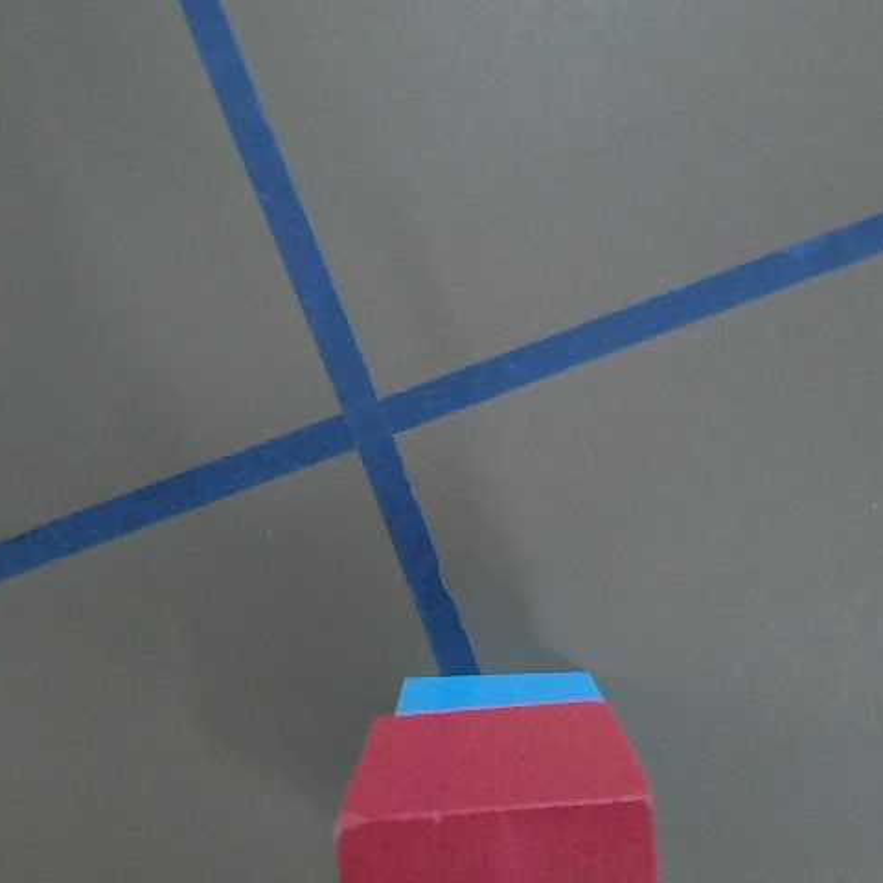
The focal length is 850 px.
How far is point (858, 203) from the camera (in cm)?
23.3
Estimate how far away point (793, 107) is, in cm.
23.2
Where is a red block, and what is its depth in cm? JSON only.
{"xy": [532, 791], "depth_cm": 14.2}
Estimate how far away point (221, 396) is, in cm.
22.6
